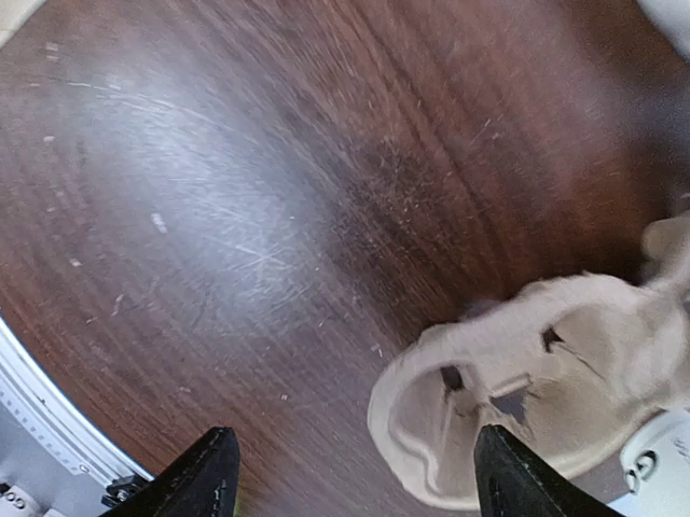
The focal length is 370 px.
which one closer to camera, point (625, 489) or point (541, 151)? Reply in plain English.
I'd say point (541, 151).
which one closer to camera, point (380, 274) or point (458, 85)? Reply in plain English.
I'd say point (458, 85).
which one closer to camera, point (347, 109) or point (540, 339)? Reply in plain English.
I'd say point (347, 109).
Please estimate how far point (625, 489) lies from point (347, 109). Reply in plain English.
The distance is about 34.4 cm.
